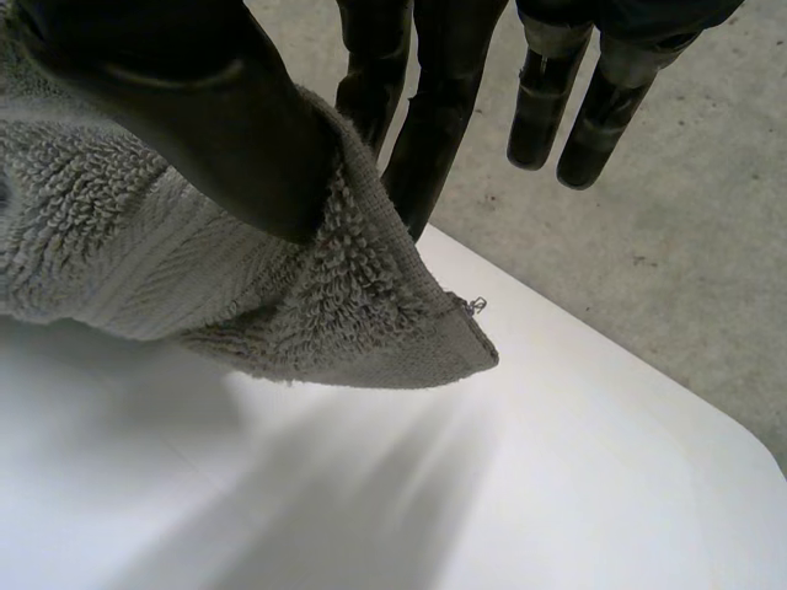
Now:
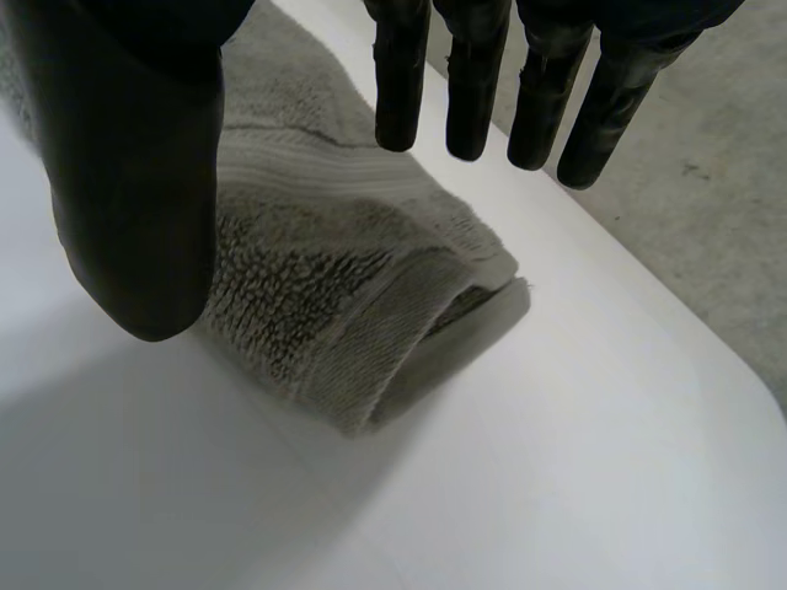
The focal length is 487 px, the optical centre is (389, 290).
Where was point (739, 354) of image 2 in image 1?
[727, 413]
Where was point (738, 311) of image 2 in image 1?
[714, 374]
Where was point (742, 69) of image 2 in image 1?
[657, 176]
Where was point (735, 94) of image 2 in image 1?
[658, 195]
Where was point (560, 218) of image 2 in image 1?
[537, 323]
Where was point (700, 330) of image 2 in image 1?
[684, 399]
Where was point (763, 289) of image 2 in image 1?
[729, 352]
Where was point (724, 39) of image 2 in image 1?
[636, 156]
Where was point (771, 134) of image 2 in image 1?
[696, 223]
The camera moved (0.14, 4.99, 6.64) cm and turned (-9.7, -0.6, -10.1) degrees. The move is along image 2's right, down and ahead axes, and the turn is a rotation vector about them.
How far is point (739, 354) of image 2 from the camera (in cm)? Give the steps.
Match in image 1: (727, 413)
Lens distortion: small
Corrected for the turn = (727, 413) rotated by (9.7, 0.6, 10.1) degrees = (703, 384)
Parallax in x = 703 - 739 = -36 px
Pixels from centre = 703 - 389 = 314 px
Depth = (focal length * move right - pixels from centre * move ahead) / parallax = (487 * 0.14 - 314 * 6.64) / (-36) = (68.18 - 2084.96) / (-36) = -2016.78 / (-36) = 56.0 cm
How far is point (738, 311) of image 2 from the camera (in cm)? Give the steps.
Match in image 1: (714, 374)
Lens distortion: small
Corrected for the turn = (714, 374) rotated by (9.7, 0.6, 10.1) degrees = (701, 346)
Parallax in x = 701 - 738 = -37 px
Pixels from centre = 701 - 389 = 312 px
Depth = (focal length * move right - pixels from centre * move ahead) / parallax = (487 * 0.14 - 312 * 6.64) / (-37) = (68.18 - 2071.68) / (-37) = -2003.5 / (-37) = 54.1 cm
